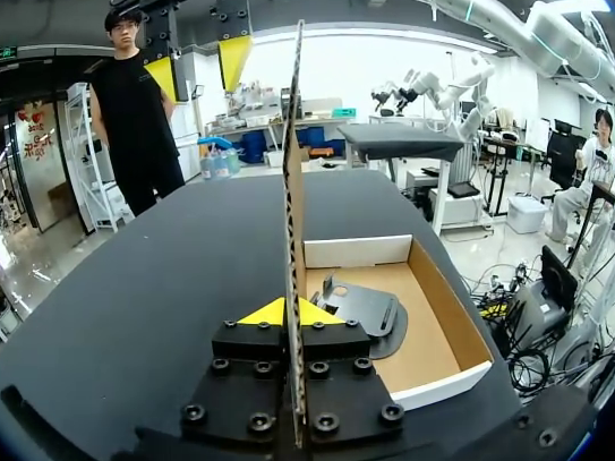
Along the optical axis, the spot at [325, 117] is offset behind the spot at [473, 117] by 2.894 metres.
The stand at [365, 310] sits 0.203 metres from the camera.
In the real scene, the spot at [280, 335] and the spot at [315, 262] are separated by 0.218 metres, point to point.
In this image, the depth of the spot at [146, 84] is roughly 0.796 metres.
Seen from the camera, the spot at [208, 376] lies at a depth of 0.064 metres.
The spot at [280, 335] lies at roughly 0.081 metres from the camera.
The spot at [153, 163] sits 0.985 metres from the camera.
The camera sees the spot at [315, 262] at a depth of 0.298 metres.
